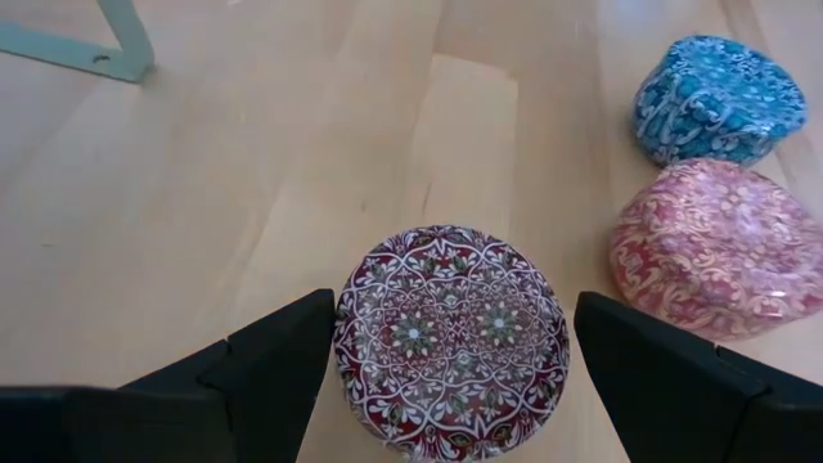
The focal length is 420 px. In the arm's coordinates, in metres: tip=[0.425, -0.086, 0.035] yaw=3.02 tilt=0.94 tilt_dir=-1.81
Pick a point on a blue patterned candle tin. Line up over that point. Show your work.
Blue patterned candle tin: pixel (718, 100)
Going straight down, the gripper lands at: (453, 308)
Gap right in the picture ≈ 0.114 m
Gap up in the picture ≈ 0.096 m
Picture right, in the arm's axes = (cos(yaw), sin(yaw)) = (cos(3.02), sin(3.02)) = (-0.993, 0.121)
Picture up, in the arm's axes = (-sin(yaw), cos(yaw)) = (-0.121, -0.993)
Move = gap right × picture right + gap up × picture up = 0.114 × (-0.993, 0.121) + 0.096 × (-0.121, -0.993) = (-0.125, -0.082) m
Target = tip + move = (0.425, -0.086) + (-0.125, -0.082) = (0.300, -0.168) m
Length of the move = √((-0.125)² + (-0.082)²) = 0.149 m
Lined up to begin with (within 0.02 m)? 0.149 ≥ 0.02, so no
